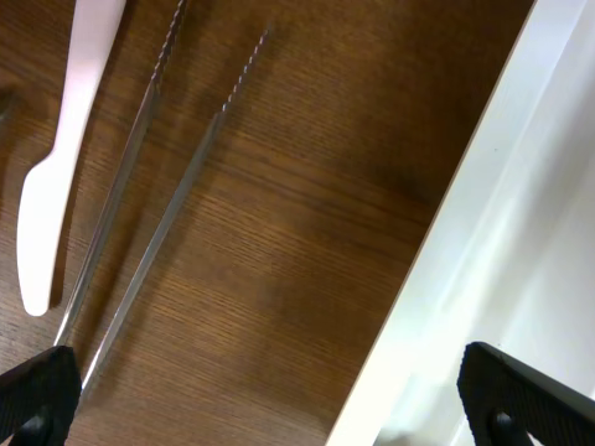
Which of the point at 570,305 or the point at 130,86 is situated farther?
the point at 570,305

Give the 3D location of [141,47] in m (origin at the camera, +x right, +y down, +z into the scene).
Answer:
(-0.075, -0.085, 0.190)

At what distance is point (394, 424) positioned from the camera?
21.2cm

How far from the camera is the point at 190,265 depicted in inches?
7.85

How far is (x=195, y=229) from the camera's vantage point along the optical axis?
198mm

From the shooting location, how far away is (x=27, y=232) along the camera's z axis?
0.189m

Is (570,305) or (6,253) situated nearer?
(6,253)

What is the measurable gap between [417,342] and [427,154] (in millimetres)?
95

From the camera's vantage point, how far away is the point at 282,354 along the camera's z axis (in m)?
0.206

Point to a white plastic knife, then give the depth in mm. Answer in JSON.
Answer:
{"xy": [61, 161], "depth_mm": 188}

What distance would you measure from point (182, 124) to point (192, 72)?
26 mm

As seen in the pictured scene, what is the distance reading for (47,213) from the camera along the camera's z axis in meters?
0.189

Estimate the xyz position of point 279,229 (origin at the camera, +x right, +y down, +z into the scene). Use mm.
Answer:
(-9, 3, 202)

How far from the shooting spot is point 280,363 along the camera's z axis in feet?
0.678

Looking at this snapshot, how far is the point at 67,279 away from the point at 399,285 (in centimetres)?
16.8

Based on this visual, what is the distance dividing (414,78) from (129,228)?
0.159m

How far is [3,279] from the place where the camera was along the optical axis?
0.632 feet
